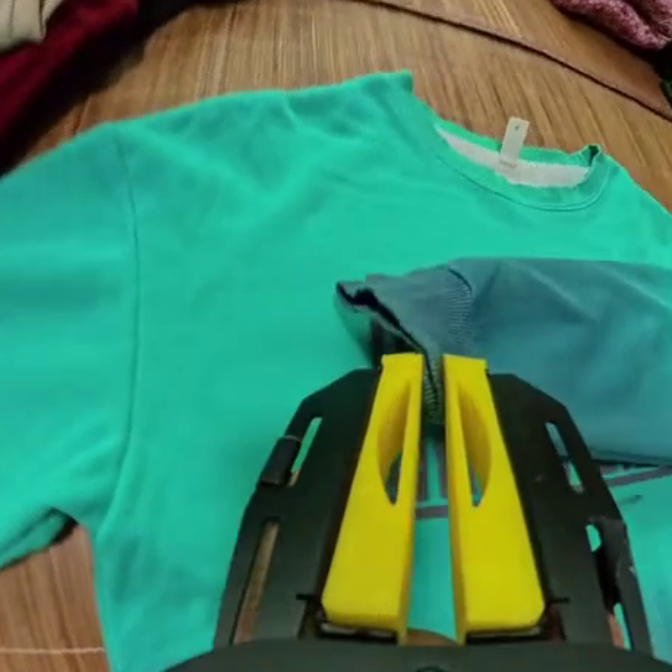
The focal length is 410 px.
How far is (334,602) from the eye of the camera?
0.199 feet

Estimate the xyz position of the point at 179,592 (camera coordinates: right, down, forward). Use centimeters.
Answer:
(-8.6, 12.6, 18.1)

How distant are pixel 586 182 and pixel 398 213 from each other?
205mm

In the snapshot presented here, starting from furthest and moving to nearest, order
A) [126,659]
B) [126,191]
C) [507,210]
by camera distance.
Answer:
[507,210] → [126,191] → [126,659]

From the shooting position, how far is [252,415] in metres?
0.22

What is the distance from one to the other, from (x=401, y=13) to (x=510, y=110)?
0.17 meters

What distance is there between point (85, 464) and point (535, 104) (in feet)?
1.62

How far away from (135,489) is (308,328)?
12.9 centimetres

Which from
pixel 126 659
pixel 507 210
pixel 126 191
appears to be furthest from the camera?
pixel 507 210

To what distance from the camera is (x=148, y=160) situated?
0.798 feet

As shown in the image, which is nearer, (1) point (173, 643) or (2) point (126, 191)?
(1) point (173, 643)

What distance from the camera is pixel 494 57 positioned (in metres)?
0.39

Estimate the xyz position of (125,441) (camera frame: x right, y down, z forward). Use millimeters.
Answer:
(-111, 51, 199)

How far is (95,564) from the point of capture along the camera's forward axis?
17.6 cm

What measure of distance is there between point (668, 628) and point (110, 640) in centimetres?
39.1

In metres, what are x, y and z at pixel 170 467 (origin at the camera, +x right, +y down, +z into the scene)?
(-0.087, 0.065, 0.201)

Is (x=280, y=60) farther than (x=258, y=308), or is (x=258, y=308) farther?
(x=280, y=60)

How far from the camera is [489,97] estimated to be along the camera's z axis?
0.36 metres

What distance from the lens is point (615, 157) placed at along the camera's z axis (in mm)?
385

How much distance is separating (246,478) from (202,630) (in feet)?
0.28

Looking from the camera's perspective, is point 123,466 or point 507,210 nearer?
point 123,466

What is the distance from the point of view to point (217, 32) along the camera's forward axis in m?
0.32

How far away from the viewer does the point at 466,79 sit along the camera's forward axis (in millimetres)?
361
